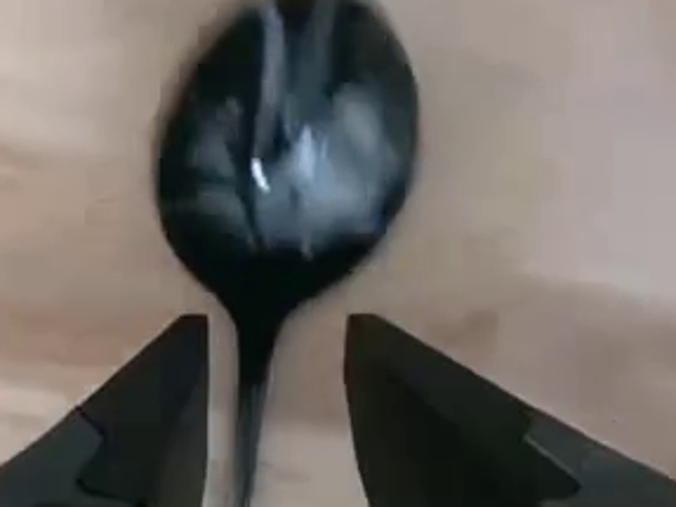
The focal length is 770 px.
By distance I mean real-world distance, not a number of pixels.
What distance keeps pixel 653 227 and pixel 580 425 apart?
0.125 feet

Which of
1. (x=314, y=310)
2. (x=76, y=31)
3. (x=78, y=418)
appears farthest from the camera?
(x=314, y=310)

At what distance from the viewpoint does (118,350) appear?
0.422 feet

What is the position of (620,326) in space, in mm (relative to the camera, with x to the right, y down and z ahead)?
(48, 12, 144)

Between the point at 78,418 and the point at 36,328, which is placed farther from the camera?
the point at 36,328

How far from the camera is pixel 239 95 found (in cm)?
11.1

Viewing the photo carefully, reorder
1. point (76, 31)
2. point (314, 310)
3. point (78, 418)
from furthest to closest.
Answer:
point (314, 310)
point (76, 31)
point (78, 418)

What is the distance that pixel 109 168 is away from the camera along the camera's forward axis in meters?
0.119

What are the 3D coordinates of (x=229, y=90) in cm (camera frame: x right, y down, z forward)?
(-1.6, -2.4, 11.1)

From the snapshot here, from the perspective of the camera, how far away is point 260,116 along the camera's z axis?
0.112m

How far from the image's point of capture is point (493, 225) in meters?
0.134

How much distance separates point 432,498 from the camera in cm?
7.9

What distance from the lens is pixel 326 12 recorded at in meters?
0.112

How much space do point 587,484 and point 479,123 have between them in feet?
0.242

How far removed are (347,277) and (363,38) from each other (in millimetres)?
39

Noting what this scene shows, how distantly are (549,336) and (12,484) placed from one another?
0.105 meters

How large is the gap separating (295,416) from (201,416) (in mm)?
55

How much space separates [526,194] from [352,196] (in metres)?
0.032

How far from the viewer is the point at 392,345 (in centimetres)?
9.5

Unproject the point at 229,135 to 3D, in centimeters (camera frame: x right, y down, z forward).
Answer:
(-1.6, -1.8, 11.2)

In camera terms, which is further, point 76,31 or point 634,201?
point 634,201

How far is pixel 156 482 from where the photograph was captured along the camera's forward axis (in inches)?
2.36

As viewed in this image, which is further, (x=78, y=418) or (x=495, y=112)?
(x=495, y=112)
